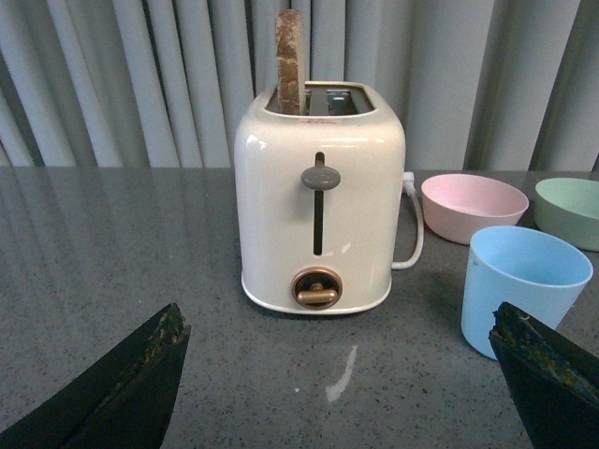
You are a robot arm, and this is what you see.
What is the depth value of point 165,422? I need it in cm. About 8.8 cm.
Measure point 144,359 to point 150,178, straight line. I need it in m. About 0.545 m.
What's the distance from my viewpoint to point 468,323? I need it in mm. About 279 mm.
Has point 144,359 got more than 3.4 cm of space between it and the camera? Yes.
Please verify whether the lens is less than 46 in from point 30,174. Yes.
